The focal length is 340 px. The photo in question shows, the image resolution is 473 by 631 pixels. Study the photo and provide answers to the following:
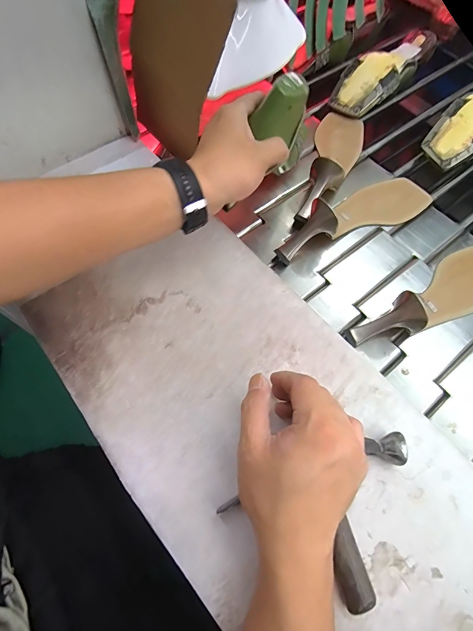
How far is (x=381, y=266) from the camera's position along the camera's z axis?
0.473 m

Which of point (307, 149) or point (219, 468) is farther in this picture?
point (307, 149)

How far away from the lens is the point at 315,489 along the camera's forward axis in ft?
0.750

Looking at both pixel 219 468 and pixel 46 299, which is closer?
pixel 219 468

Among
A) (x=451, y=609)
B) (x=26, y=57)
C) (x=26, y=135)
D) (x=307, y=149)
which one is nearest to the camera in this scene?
(x=451, y=609)

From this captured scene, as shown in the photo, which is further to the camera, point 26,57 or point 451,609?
point 26,57

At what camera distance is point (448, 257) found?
1.565 feet

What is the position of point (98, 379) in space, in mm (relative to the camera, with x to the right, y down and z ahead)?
(-136, 63, 340)

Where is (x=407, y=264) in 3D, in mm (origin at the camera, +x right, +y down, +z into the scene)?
(235, -70, 473)

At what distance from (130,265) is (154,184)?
124 millimetres

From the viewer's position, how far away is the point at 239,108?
336mm

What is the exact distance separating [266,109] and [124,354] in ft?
0.925

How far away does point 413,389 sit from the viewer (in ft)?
1.307

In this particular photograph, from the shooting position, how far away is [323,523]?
9.10 inches

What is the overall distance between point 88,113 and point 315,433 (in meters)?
0.445

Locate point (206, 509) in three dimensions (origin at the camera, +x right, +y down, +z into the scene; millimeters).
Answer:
(-26, 168, 298)

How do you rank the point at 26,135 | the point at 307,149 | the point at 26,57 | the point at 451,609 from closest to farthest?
the point at 451,609, the point at 26,57, the point at 26,135, the point at 307,149

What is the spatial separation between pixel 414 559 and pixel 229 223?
42.4cm

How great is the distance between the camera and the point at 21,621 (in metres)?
0.312

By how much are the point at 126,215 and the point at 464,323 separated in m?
0.420

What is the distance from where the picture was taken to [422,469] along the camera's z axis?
1.027ft

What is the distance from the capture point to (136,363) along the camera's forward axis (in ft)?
1.140

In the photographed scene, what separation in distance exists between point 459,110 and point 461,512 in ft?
1.813
